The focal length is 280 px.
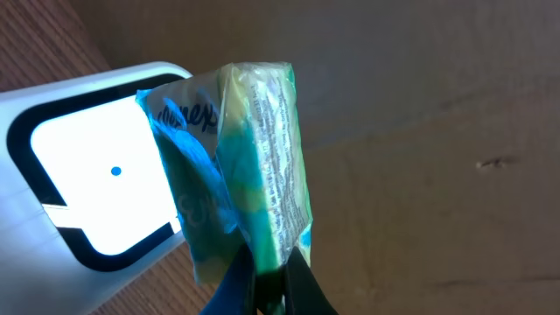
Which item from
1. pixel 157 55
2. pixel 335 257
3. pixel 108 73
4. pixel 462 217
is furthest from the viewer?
pixel 335 257

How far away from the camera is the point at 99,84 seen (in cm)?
12.2

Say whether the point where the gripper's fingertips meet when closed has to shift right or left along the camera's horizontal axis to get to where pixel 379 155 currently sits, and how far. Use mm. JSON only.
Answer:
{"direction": "right", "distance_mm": 71}

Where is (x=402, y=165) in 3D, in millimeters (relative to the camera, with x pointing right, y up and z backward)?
(86, -7, -195)

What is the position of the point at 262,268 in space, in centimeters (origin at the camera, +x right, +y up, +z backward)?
(-0.4, -3.0, -7.7)

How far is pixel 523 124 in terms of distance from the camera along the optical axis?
0.525 feet

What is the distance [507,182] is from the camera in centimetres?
17.6

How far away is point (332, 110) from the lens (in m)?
0.197

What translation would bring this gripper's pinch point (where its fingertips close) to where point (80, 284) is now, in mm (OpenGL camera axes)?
(-75, -14, -12)

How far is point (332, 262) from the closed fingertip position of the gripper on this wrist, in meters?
0.172

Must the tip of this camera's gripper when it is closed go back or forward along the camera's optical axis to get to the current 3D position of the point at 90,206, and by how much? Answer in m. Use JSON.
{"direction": "forward", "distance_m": 0.020}

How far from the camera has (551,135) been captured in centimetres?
15.8

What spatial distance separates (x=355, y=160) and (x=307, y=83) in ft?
0.213

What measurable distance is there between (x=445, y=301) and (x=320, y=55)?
218 millimetres

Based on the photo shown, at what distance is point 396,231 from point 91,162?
0.668 ft

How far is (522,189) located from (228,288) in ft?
0.644

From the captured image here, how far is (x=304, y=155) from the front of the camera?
0.714ft

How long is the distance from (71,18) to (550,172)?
329 millimetres

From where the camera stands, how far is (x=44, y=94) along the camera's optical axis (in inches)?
4.26

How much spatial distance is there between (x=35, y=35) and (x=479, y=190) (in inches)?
11.88

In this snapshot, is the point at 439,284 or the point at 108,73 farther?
the point at 439,284

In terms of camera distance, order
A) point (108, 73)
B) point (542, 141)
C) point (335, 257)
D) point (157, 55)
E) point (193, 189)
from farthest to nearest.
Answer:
point (335, 257) → point (157, 55) → point (542, 141) → point (108, 73) → point (193, 189)

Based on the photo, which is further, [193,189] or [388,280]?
[388,280]

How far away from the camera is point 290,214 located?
0.085 meters

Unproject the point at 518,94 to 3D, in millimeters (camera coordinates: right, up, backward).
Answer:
(133, 34, -155)

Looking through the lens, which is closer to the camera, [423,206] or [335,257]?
[423,206]

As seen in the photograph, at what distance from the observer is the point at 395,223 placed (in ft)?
0.703
